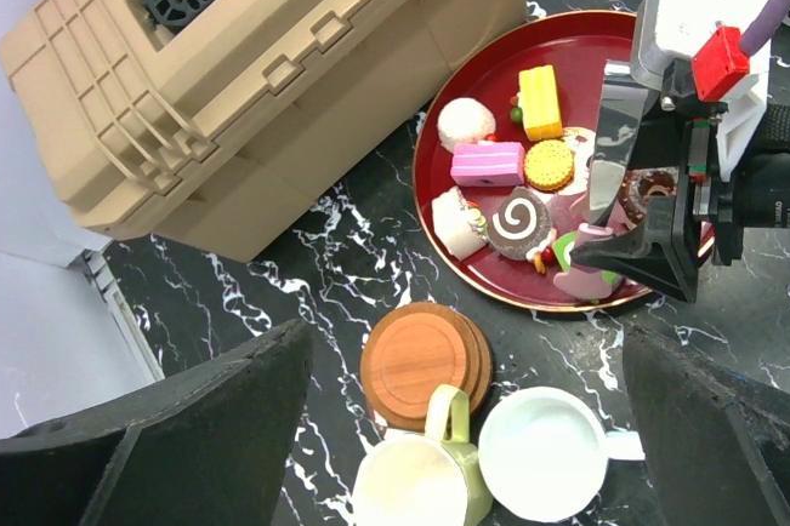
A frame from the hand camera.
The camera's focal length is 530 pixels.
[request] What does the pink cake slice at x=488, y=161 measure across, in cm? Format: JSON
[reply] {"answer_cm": 4.0}
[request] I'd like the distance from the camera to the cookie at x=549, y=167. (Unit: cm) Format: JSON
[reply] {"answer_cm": 48.9}
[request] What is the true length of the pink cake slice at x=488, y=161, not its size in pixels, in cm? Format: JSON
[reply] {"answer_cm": 6.7}
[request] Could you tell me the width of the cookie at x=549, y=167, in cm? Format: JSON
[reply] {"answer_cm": 4.5}
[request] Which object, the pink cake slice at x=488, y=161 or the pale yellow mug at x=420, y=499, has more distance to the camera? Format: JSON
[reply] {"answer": "pink cake slice"}
